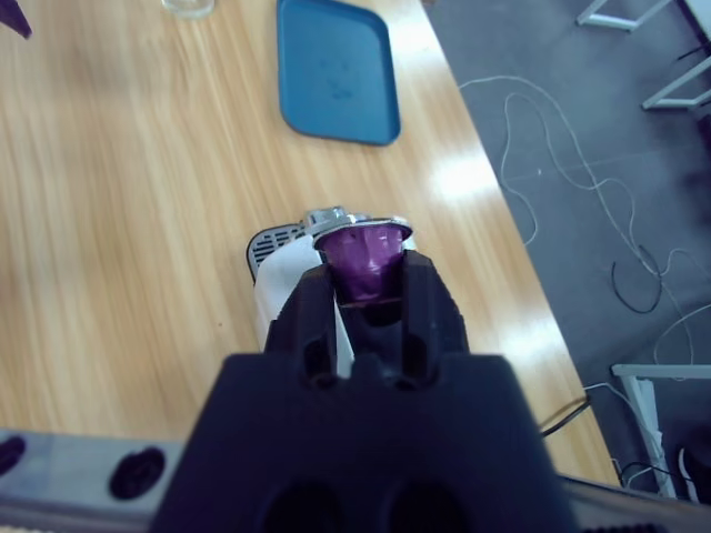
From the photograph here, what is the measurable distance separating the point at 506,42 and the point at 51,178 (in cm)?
231.1

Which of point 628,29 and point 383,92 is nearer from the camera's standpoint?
point 383,92

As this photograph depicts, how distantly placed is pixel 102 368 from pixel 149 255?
11.4 centimetres

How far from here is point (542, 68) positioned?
194.8cm

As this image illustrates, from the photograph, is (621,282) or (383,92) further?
(621,282)

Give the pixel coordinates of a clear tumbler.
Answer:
(189, 6)

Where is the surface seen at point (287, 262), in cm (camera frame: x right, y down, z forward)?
(-4.1, -1.0, 17.6)

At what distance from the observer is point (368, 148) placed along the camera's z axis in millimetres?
459

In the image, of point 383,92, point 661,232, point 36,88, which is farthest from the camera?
point 661,232

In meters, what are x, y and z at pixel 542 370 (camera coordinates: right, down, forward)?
(0.257, 0.127, 0.474)

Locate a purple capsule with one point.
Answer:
(361, 255)

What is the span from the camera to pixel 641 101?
89.29 inches

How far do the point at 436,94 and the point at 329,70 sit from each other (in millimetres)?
175

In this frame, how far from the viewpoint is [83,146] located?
338mm

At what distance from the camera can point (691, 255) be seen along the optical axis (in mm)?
2035

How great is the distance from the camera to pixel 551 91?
191.9cm

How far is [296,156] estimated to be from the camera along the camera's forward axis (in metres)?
0.419

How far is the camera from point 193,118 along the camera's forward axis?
385 mm

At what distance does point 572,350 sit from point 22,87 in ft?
6.067
